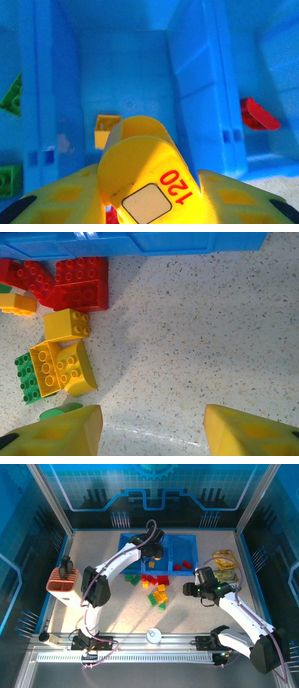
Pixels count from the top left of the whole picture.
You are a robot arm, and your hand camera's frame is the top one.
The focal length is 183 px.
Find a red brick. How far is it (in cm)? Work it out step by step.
Pixel: (259, 114)
Endpoints: (248, 127), (264, 109)
Size in pixels = √((264 − 248)² + (127 − 109)²) = 24 px
Real size ≈ 3.5 cm
Distance = focal length × real size ÷ size in pixels = 183 × 3.5 ÷ 24 = 26.7 cm
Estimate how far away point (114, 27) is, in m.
0.253
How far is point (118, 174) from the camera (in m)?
0.074
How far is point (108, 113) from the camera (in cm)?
24.5
